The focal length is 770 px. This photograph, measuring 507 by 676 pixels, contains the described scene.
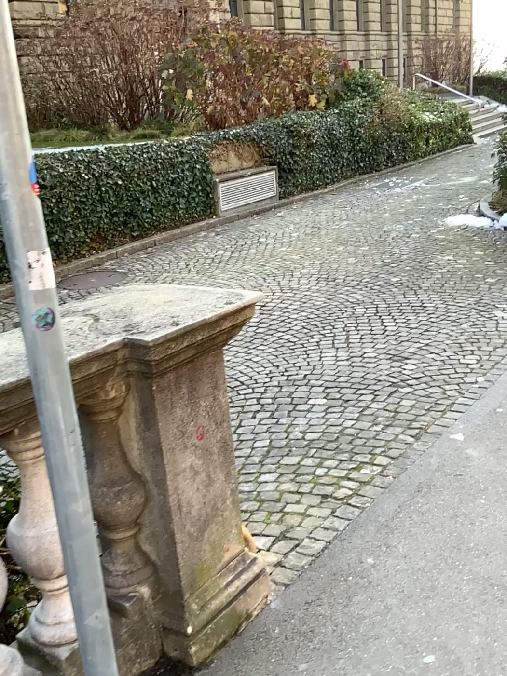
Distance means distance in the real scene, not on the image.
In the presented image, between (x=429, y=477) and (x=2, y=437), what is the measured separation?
2.18 meters

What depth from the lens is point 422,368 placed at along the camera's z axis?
15.6 feet

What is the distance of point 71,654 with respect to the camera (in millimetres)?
2006

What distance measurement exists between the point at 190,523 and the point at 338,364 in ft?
9.12

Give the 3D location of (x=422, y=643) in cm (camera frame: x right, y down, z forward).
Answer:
(52, 93, 233)

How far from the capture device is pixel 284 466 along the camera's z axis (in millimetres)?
3661

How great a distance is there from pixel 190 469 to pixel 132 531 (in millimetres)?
243

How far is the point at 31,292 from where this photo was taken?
4.77 feet

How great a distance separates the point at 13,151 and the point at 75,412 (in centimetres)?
88

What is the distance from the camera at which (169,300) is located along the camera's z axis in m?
2.14

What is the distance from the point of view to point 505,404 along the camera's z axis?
4.16 meters

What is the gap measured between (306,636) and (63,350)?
4.08 ft

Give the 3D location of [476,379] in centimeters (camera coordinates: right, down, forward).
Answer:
(132, 25, 454)

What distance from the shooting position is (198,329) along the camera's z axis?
81.5 inches

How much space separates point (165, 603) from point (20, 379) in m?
1.00

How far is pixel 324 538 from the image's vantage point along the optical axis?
9.77 feet

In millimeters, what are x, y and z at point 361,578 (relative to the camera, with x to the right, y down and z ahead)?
(375, 840, 2671)

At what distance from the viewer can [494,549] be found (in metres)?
2.82
